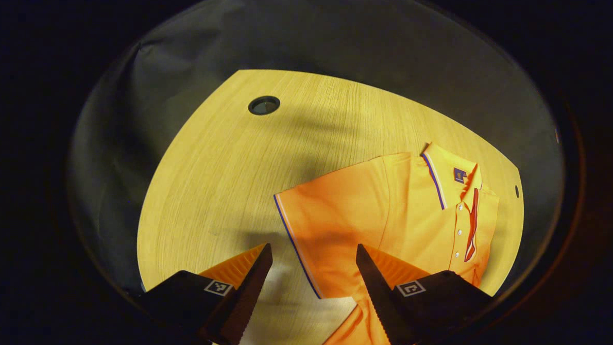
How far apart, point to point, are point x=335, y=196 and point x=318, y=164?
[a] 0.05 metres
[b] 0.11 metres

a

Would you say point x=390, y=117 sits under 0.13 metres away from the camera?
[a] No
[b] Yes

a

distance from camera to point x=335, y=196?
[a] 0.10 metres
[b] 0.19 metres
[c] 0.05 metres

b

